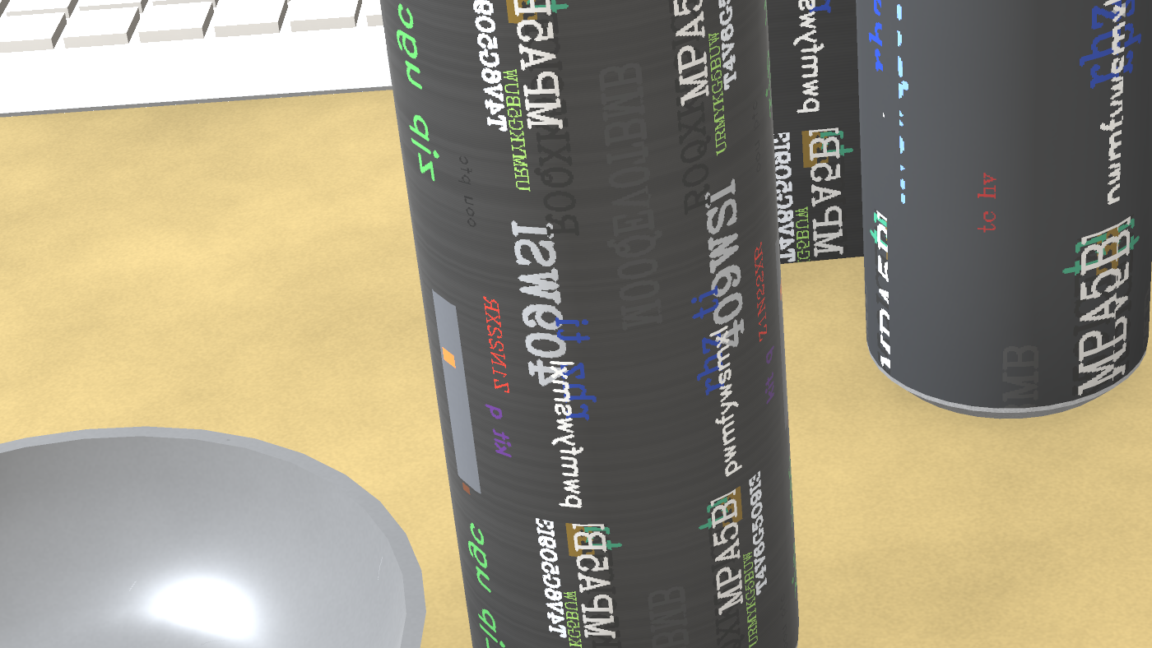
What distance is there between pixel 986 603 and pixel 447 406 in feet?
0.335

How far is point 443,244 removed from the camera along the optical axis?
0.328 m

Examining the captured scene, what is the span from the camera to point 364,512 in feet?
1.243

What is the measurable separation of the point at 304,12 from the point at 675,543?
27.7 centimetres

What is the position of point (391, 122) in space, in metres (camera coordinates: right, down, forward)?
(-0.044, -0.049, 0.567)

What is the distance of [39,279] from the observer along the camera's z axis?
51.6 cm

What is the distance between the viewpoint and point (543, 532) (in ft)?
1.130

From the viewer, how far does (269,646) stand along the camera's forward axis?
1.266 ft

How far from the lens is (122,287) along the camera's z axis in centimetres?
50.9

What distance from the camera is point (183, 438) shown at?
0.402m

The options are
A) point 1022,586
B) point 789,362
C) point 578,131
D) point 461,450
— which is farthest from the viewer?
point 789,362

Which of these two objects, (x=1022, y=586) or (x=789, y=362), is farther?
(x=789, y=362)

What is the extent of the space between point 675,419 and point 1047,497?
10.7 cm

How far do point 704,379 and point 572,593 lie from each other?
4.0 cm

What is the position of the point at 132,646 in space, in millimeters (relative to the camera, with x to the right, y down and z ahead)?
(-74, 54, 394)

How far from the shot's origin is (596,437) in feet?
1.093

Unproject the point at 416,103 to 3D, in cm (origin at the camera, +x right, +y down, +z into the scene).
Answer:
(-2.2, -3.0, 31.9)

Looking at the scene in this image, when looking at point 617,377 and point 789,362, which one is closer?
point 617,377

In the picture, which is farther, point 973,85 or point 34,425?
point 34,425

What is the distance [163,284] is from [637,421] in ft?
0.665

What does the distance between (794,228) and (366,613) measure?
153mm

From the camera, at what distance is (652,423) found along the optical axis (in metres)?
0.333

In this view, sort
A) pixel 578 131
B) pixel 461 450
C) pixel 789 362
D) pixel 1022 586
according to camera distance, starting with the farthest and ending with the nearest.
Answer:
pixel 789 362 > pixel 1022 586 > pixel 461 450 > pixel 578 131
